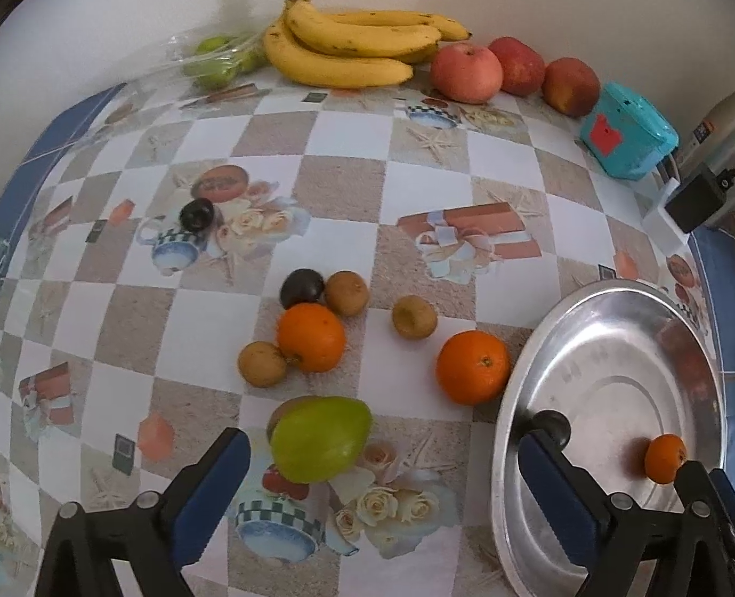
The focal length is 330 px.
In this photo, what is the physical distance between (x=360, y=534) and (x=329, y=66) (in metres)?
0.39

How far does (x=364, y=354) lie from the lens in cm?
18.6

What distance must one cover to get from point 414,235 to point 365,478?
15.6 cm

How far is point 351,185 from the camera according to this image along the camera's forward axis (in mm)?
233

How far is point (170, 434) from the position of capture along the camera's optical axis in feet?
0.53

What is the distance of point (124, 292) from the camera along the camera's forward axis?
201 mm

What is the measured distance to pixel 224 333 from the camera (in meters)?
0.19

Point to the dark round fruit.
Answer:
(551, 425)

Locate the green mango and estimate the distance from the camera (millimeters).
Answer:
(319, 437), 137 millimeters

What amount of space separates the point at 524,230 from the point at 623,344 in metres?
0.12

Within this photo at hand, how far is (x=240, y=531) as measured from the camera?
141 mm

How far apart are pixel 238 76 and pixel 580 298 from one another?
0.42 meters

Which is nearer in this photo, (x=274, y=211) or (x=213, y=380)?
(x=213, y=380)

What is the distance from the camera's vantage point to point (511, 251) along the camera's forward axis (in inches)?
8.45

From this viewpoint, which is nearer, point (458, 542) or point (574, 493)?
point (574, 493)

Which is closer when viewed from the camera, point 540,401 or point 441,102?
point 540,401

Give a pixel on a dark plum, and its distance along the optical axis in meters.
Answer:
[300,288], 0.178 meters

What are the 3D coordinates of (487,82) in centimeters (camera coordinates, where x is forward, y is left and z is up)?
(25.2, -11.1, 21.3)

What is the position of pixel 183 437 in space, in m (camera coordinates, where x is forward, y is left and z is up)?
(0.163, 0.113, -0.080)

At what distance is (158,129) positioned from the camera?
27.2cm

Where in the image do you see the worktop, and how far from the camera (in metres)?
(333,184), 0.234 metres
